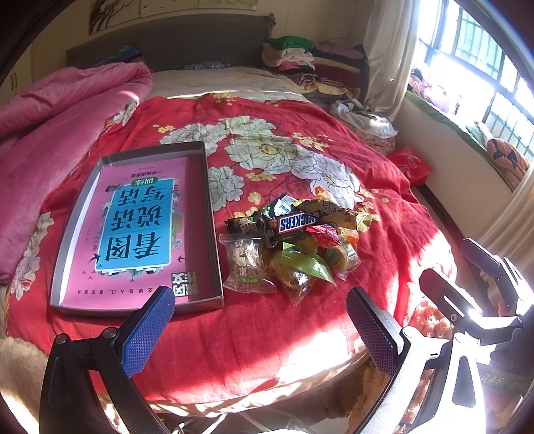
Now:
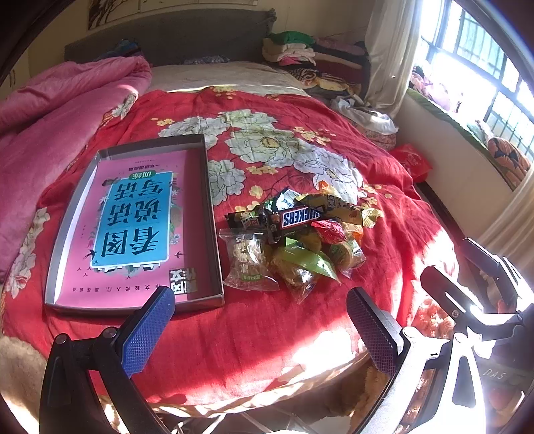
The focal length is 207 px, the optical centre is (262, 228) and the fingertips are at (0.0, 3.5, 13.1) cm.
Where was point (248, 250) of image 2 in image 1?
[246, 254]
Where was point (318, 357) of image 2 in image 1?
[314, 357]
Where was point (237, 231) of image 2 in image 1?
[236, 236]
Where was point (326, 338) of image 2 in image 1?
[322, 338]
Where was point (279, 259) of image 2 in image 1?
[276, 263]
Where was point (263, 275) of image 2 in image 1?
[261, 278]
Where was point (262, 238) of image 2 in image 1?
[260, 243]
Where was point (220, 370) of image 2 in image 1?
[220, 368]
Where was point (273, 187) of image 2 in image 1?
[271, 193]
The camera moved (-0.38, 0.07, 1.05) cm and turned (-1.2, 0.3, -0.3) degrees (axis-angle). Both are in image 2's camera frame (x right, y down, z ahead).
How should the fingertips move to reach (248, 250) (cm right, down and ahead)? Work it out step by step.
Same point in image 1: (246, 254)
Lens distortion: small
With the camera's turn undone = (246, 254) rotated by (1.2, -0.3, 0.3) degrees = (245, 250)
Disparity in x = 245 - 248 = -3 px, too small to triangulate
Depth by eye ≈ 21.0 cm
Right of the camera = (x - centre x) · depth / focal length = (248 - 262) · 21.0 / 207 = -1.4 cm
Down from the camera = (y - centre y) · depth / focal length = (250 - 228) · 21.0 / 207 = 2.2 cm
From the fingertips = (right, down, depth) - fingertips = (-1.4, 2.2, 21.0) - (0.0, 3.5, 13.1) = (-1.4, -1.3, 7.9) cm
Is that point where the fingertips would close? no
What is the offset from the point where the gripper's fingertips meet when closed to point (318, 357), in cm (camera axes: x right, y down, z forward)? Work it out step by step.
Same point in image 1: (314, 357)
Lens distortion: too large to triangulate
Depth by eye ≈ 18.5 cm
Right of the camera ≈ 5.9 cm
Down from the camera ≈ 13.8 cm
From the fingertips = (right, down, depth) - fingertips = (5.9, 13.8, 18.5) - (0.0, 3.5, 13.1) = (5.9, 10.3, 5.4) cm
Is that point where the fingertips would close? no
